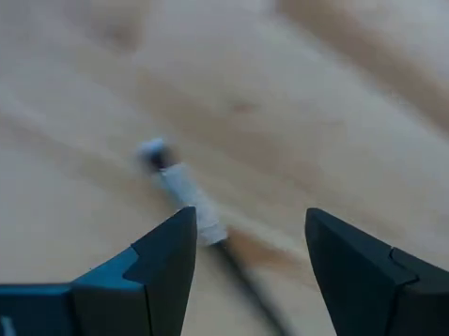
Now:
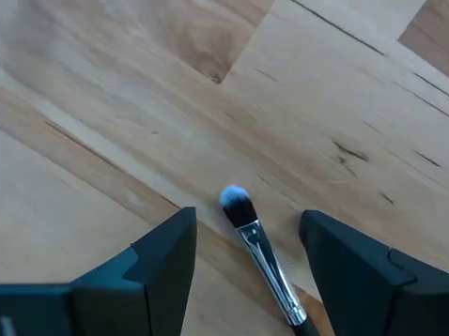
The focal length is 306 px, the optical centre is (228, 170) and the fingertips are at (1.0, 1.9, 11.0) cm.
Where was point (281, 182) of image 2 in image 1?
[190, 132]
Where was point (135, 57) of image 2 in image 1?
[49, 31]
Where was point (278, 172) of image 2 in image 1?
[187, 123]
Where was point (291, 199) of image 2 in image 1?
[200, 144]
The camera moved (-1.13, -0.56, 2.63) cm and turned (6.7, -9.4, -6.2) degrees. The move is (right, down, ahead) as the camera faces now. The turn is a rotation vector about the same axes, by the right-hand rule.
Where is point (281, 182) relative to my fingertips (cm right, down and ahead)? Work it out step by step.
Same point in image 1: (190, 132)
Lens distortion: small
Corrected for the turn = (190, 132) rotated by (-6.7, 9.4, 6.2) degrees = (243, 167)
Shift in x = 243 - 281 = -38 px
Pixels from centre = 243 - 228 = 15 px
Depth = (focal length * move right - pixels from centre * move ahead) / shift = (306 * (-1.13) - 15 * 2.63) / (-38) = (-345.78 - 39.45) / (-38) = -385.23 / (-38) = 10.1 cm
Right of the camera = (x - centre x) * depth / focal length = (281 - 228) * 10.1 / 306 = 1.7 cm
Down from the camera = (y - centre y) * depth / focal length = (182 - 170) * 10.1 / 306 = 0.4 cm
Offset = (right, down, depth) - fingertips = (1.7, 0.4, 10.1) - (1.0, 1.9, 11.0) = (0.7, -1.5, -0.9) cm
Between the fingers? maybe
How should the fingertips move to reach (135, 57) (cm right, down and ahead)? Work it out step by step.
Same point in image 1: (49, 31)
Lens distortion: small, but there's too little parallax to triangulate reliably
Depth by eye: about 10.2 cm
Right of the camera = (x - centre x) * depth / focal length = (135 - 228) * 10.2 / 306 = -3.1 cm
Down from the camera = (y - centre y) * depth / focal length = (57 - 170) * 10.2 / 306 = -3.8 cm
Offset = (right, down, depth) - fingertips = (-3.1, -3.8, 10.2) - (1.0, 1.9, 11.0) = (-4.1, -5.7, -0.8) cm
Between the fingers? no
